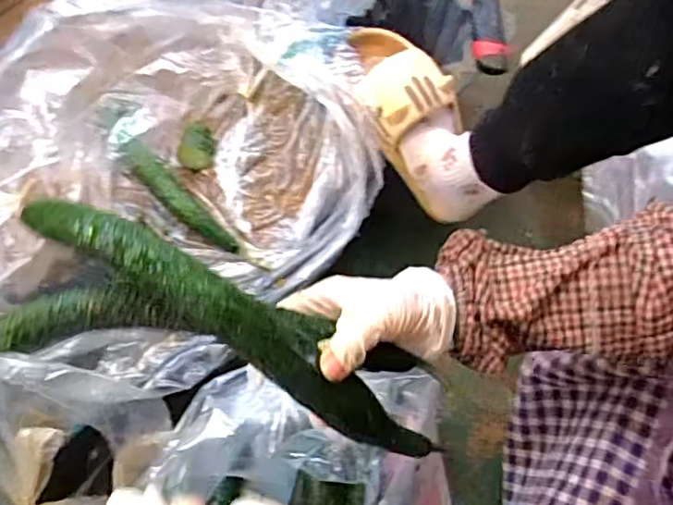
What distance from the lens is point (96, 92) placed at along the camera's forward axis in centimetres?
64.2

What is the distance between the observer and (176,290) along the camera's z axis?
0.343 m

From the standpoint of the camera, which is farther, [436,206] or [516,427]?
[436,206]

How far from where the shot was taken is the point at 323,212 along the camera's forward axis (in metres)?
0.688

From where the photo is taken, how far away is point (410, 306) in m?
0.394

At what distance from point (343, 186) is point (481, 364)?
332mm

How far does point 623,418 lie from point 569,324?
16.7 centimetres

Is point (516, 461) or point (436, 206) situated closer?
point (516, 461)

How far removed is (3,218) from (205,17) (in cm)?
33.7

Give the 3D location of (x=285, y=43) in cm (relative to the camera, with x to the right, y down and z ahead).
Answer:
(-6.1, -24.8, 71.4)

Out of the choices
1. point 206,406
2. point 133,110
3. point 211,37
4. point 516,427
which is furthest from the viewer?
point 211,37

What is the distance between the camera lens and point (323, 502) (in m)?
0.544

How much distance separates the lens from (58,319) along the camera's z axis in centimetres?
34.8

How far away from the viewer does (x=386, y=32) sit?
701mm

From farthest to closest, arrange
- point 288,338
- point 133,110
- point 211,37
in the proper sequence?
point 211,37 → point 133,110 → point 288,338

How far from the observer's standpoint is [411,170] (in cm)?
68.4

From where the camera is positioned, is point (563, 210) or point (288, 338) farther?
point (563, 210)

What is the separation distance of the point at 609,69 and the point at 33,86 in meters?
0.535

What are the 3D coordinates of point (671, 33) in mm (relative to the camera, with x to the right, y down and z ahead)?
(237, -155, 425)

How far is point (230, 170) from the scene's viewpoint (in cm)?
70.7

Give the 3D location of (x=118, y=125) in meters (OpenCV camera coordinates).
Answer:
(-0.236, -0.138, 0.651)

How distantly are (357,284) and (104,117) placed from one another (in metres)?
0.387

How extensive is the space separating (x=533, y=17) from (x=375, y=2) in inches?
11.39
